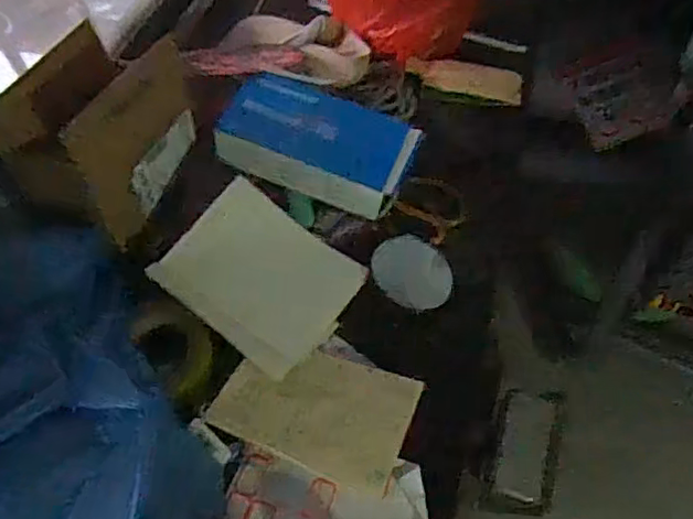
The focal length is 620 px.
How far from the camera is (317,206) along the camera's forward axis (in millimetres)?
786

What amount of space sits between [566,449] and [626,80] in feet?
2.767

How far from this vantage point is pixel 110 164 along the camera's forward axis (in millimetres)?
702

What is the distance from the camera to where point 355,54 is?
0.888 m

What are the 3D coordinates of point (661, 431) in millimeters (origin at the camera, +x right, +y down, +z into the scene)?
(680, 371, 1318)

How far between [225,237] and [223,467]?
0.249 meters

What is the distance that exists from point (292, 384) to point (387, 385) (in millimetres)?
98

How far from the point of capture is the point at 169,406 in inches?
23.98

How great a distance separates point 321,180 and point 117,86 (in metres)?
0.250

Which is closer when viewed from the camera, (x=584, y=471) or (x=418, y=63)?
(x=418, y=63)

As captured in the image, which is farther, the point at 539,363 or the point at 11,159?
the point at 539,363

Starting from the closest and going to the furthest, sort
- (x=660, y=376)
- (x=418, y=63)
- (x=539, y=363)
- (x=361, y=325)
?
(x=361, y=325) → (x=418, y=63) → (x=660, y=376) → (x=539, y=363)

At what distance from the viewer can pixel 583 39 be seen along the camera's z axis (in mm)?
1366

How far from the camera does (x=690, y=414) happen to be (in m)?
1.272

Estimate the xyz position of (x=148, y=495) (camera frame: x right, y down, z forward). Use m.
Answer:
(-0.169, 0.201, 0.543)

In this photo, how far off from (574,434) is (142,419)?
3.674 feet

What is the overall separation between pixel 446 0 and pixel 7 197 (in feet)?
2.031

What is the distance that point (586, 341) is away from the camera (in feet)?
4.596

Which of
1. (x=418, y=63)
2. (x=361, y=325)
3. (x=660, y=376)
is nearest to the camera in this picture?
(x=361, y=325)

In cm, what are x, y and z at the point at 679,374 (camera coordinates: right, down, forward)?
(69.8, 24.0, 127.7)

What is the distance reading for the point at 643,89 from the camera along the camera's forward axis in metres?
1.319

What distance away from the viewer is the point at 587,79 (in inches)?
54.73

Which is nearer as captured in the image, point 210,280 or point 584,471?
point 210,280
